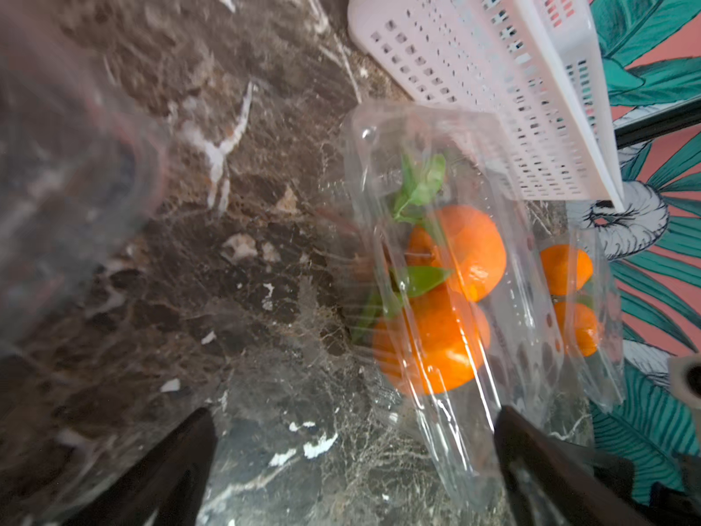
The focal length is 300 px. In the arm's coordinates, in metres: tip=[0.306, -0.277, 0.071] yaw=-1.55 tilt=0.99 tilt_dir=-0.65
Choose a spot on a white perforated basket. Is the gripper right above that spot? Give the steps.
White perforated basket: pixel (506, 57)
Where the gripper would land: (265, 395)
Gap right in the picture: about 0.110 m
Gap up in the picture: about 0.188 m
Picture right, in the arm's axes = (cos(yaw), sin(yaw)) = (cos(-1.55), sin(-1.55)) = (0.021, -1.000)
Picture up, in the arm's axes = (-sin(yaw), cos(yaw)) = (1.000, 0.021)
Move = gap right * picture right + gap up * picture up = 0.110 * (0.021, -1.000) + 0.188 * (1.000, 0.021) = (0.190, -0.106) m
New position = tip + move = (0.306, -0.277) + (0.190, -0.106) = (0.496, -0.383) m
Length of the move = sqrt(0.190^2 + (-0.106)^2) = 0.218 m
Lined up (within 0.02 m)? 0.218 >= 0.02, so no
